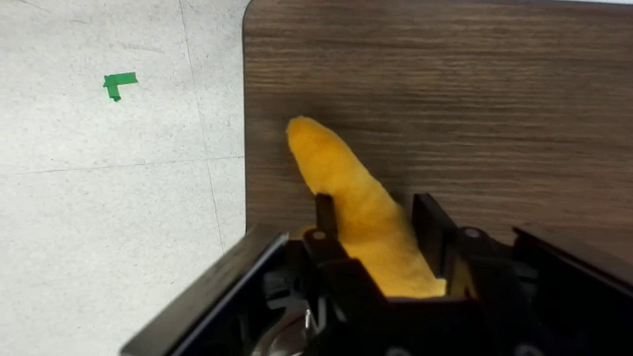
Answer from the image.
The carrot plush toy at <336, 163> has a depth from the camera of 155mm.
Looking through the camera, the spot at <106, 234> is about 955mm away.
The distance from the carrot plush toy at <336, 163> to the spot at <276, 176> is 40mm.
